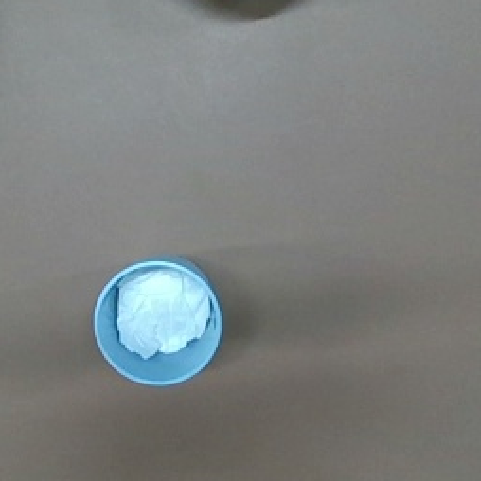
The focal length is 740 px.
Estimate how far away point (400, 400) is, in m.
0.566
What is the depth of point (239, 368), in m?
0.564
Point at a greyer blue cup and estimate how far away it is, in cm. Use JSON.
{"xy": [161, 368], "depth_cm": 50.2}
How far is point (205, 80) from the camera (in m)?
0.532
